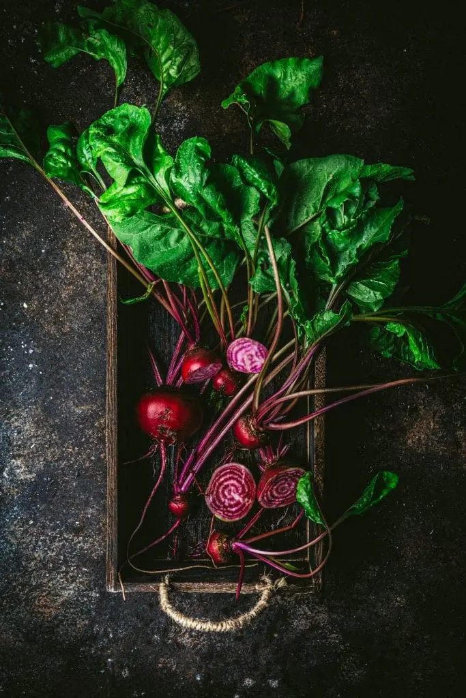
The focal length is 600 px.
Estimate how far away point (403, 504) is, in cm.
73.5
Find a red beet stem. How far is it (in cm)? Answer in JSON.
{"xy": [278, 326], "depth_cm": 61.6}
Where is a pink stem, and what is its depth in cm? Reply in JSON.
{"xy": [340, 402], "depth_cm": 63.2}
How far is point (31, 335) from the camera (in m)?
0.722
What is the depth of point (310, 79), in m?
0.604
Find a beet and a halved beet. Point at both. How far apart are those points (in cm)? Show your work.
Beet: at (169, 414), depth ≈ 63.7 cm
Halved beet: at (230, 492), depth ≈ 66.3 cm
Offset in the image plane ≈ 11.1 cm
Depth offset = 66.3 - 63.7 = 2.6 cm
Total distance = √(offset in the image plane² + depth offset²) = √(11.1² + 2.6²) = 11.4 cm
